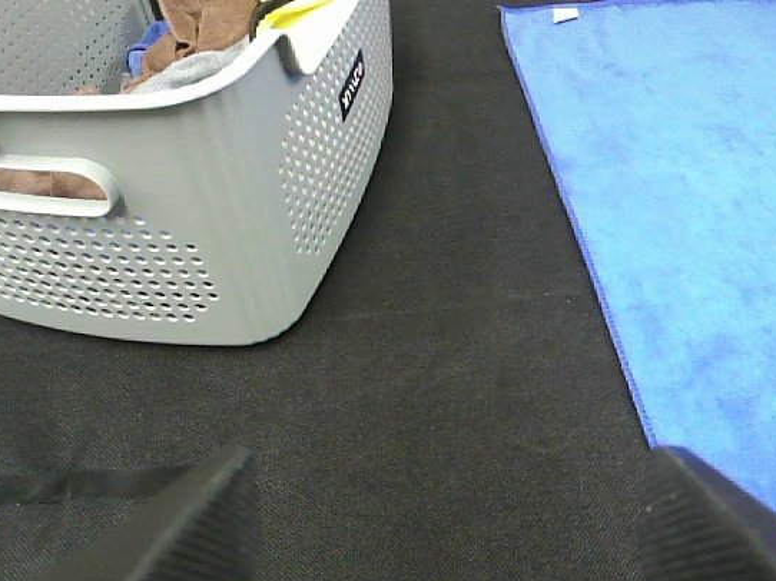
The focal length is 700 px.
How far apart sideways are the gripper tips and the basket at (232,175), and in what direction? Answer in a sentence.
For the fingers to line up with the basket at (232,175), the hand should shift 0.102m left.
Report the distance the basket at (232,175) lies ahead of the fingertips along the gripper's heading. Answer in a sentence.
Along the gripper's pointing direction, the basket at (232,175) lies ahead of the fingertips by 0.248m.
